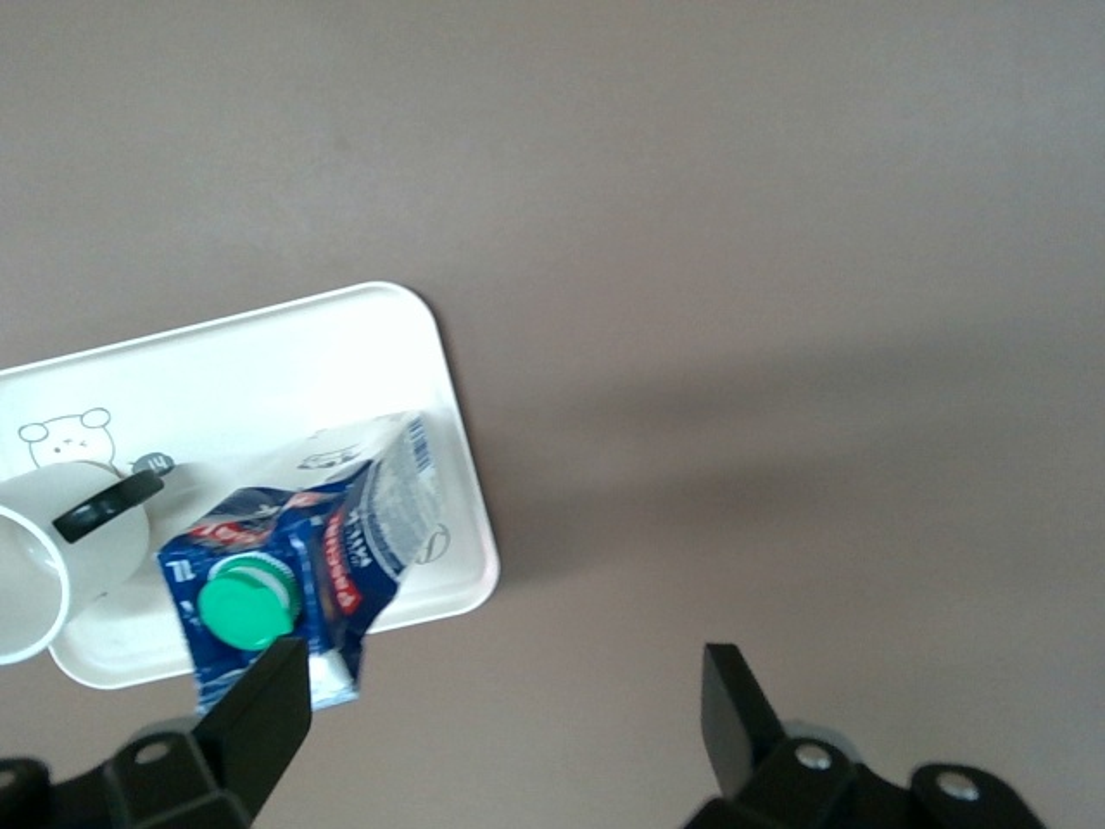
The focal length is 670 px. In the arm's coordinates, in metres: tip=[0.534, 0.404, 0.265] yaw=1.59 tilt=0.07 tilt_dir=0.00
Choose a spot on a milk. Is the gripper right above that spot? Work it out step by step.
Milk: pixel (296, 560)
Spot straight below the gripper: (535, 435)
Gap right in the image ≈ -0.083 m
Gap up in the image ≈ -0.004 m
Image right, in the arm's axes = (cos(yaw), sin(yaw)) = (cos(1.59), sin(1.59)) = (-0.019, 1.000)
Image up, in the arm's axes = (-sin(yaw), cos(yaw)) = (-1.000, -0.019)
Move = gap right * image right + gap up * image up = -0.083 * (-0.019, 1.000) + (-0.004) * (-1.000, -0.019) = (0.006, -0.083) m
Target = tip + move = (0.534, 0.404) + (0.006, -0.083) = (0.540, 0.321) m
Distance to move = sqrt(0.006^2 + (-0.083)^2) = 0.083 m
Lined up (within 0.02 m)? 0.083 >= 0.02, so no
